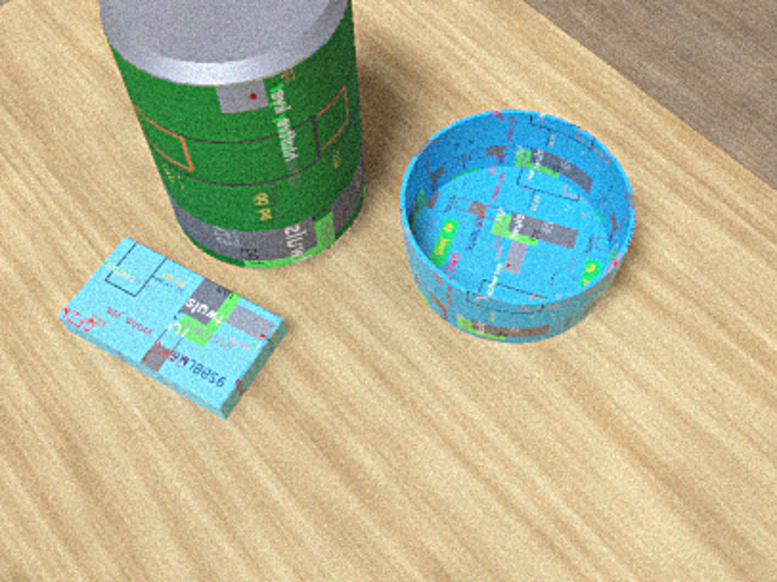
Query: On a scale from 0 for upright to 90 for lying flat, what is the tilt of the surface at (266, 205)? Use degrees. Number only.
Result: 0
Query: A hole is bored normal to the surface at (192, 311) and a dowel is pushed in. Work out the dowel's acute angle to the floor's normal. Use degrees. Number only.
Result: 0
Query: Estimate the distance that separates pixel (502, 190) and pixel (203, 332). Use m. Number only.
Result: 0.124
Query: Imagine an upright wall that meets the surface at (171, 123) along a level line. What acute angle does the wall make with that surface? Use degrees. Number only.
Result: 0
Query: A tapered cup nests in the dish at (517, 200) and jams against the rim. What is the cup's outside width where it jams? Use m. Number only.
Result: 0.077
